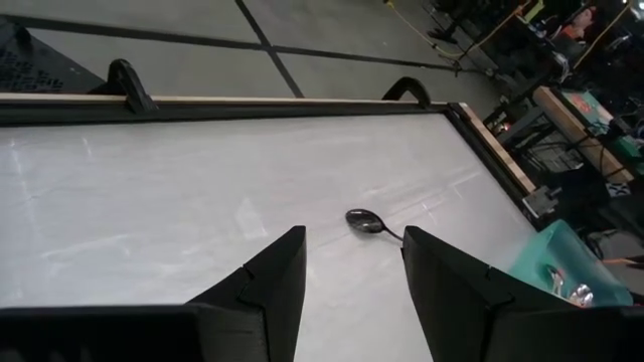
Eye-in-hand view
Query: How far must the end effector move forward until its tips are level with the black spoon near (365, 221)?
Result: 31.1 centimetres
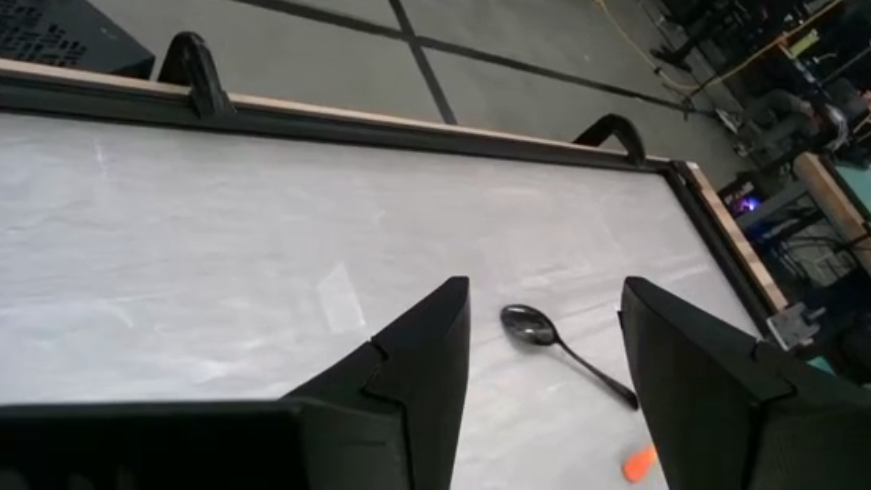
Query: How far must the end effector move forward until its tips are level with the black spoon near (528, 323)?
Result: 30.1 centimetres
